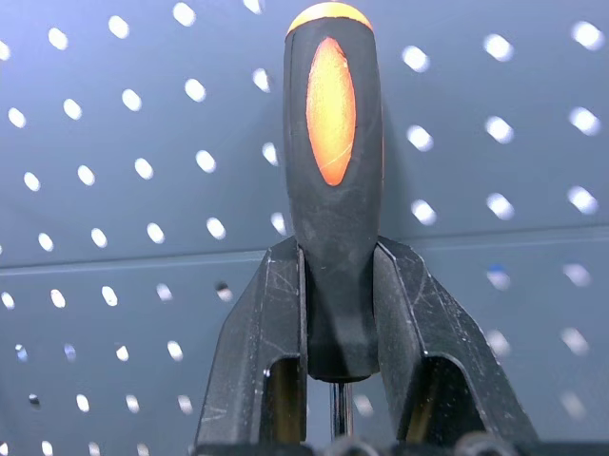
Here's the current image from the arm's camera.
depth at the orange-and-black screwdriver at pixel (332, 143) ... 80 mm
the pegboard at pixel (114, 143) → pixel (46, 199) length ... 37 mm
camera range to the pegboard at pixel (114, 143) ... 137 mm
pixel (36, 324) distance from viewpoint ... 155 mm
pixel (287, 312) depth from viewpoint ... 67 mm
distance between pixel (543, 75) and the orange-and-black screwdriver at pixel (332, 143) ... 86 mm
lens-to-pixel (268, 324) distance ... 65 mm
